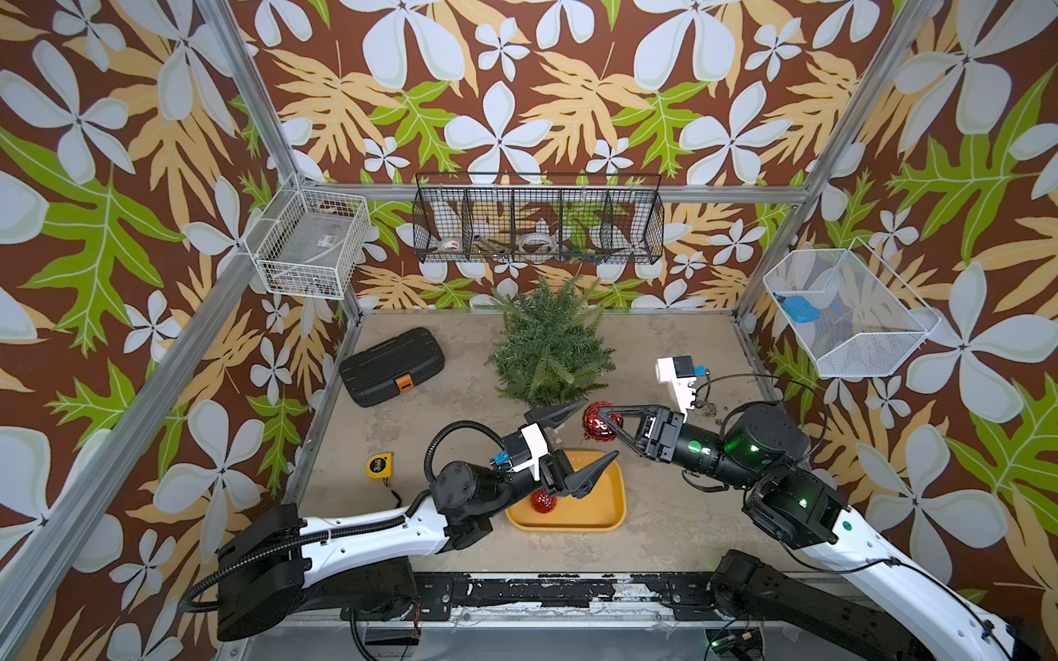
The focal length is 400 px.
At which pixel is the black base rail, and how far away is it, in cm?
(459, 594), 76.2 cm
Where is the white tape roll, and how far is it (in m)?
(538, 240), 1.005 m
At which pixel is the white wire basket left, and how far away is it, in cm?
(306, 244), 87.2 cm
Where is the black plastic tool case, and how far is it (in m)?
(381, 371), 1.024 m
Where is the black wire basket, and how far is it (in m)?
(467, 216), 0.981 m
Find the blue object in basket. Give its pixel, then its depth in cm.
(802, 309), 87.0 cm
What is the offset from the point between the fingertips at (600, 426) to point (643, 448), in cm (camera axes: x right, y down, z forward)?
4.5, 1.8, -4.5
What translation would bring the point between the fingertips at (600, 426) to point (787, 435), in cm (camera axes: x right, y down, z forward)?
18.2, -0.9, -10.4
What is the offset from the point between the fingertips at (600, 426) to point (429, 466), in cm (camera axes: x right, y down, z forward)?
-22.1, 4.5, -3.0
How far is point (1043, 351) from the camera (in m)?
0.517
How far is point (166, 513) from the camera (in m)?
0.606
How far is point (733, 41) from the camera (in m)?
0.735
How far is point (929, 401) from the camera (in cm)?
67.1
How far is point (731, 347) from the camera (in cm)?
117.8
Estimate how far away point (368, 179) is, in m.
0.944
